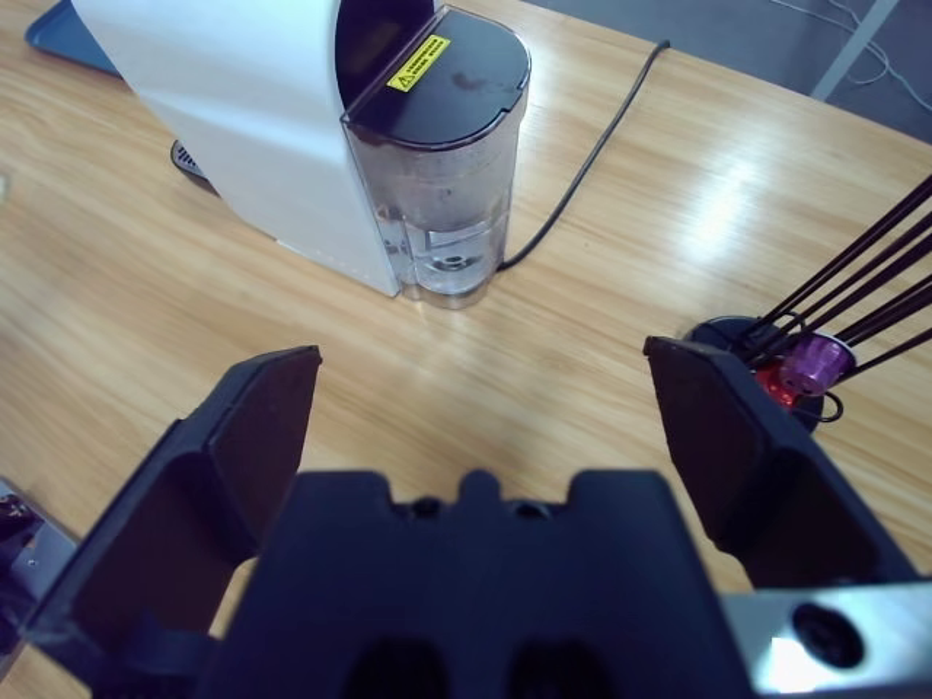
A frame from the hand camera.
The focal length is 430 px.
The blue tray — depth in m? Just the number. 0.510
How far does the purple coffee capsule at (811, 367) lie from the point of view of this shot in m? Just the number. 0.232
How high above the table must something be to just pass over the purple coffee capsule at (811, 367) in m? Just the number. 0.108
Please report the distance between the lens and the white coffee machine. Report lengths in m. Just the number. 0.214
